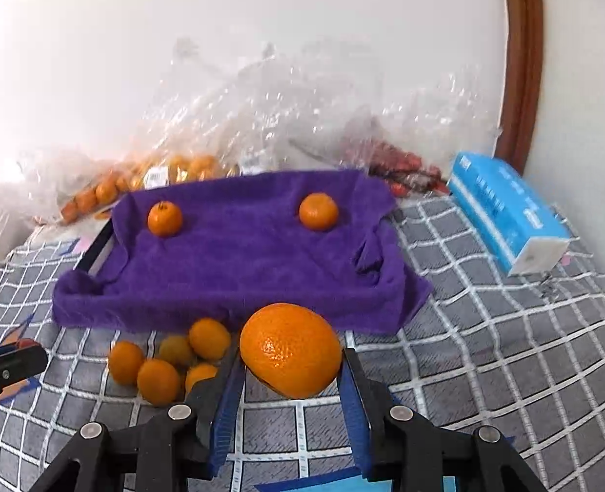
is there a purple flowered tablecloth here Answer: no
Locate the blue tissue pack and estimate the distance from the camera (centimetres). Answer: (x=512, y=220), 24.5 cm
